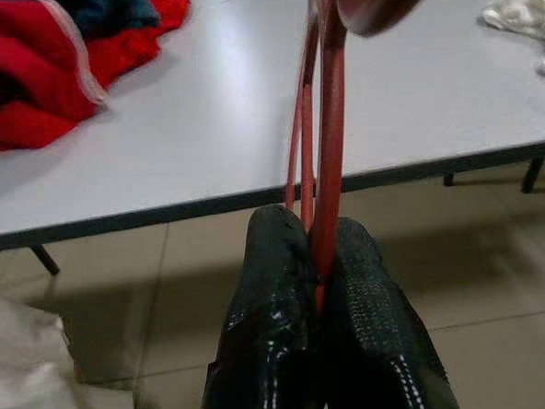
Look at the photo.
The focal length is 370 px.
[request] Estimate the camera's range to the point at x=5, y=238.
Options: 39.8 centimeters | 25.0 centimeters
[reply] 25.0 centimeters
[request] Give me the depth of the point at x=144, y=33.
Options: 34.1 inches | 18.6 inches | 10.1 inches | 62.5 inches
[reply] 18.6 inches
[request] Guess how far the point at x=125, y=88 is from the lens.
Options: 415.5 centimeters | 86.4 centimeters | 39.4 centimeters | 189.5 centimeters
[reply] 39.4 centimeters
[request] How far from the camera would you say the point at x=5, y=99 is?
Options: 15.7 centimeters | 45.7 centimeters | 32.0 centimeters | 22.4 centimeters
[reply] 32.0 centimeters
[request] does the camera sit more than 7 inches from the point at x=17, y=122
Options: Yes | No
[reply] Yes
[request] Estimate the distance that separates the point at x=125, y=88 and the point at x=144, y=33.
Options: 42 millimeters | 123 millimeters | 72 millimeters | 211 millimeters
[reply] 123 millimeters
